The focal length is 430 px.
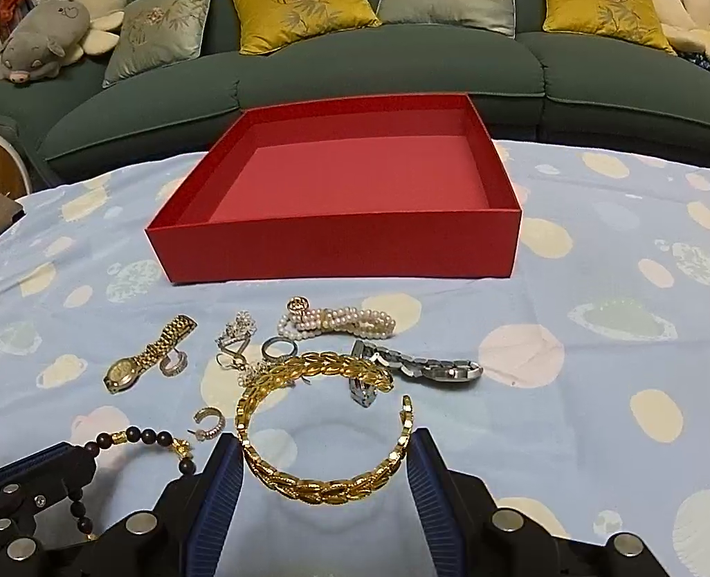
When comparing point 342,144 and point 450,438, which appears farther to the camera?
point 342,144

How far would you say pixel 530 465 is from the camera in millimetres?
167

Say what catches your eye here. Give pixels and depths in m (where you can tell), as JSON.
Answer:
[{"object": "gold chain bracelet", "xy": [321, 489]}, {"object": "silver watch", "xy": [411, 368], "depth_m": 0.210}, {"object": "empty red box", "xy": [342, 205]}, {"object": "green sofa", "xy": [390, 60], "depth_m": 0.861}]

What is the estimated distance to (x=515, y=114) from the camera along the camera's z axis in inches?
33.84

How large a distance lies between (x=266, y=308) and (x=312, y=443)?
0.10 m

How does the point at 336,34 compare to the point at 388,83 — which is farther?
the point at 336,34

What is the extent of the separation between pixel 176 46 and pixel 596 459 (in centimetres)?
147.5

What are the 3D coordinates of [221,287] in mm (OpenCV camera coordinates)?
(-92, -2, 285)

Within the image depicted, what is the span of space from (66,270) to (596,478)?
1.439 ft

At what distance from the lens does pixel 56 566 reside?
5.4 centimetres

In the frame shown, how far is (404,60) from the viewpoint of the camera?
2.806ft

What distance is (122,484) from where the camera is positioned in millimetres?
176

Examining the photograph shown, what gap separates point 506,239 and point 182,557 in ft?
0.75

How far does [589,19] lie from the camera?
36.22 inches

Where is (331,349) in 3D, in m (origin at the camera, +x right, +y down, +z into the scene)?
(-0.013, 0.033, 0.232)

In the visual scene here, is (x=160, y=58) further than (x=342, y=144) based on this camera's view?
Yes

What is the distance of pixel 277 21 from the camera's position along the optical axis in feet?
3.54

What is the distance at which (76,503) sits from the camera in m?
0.15
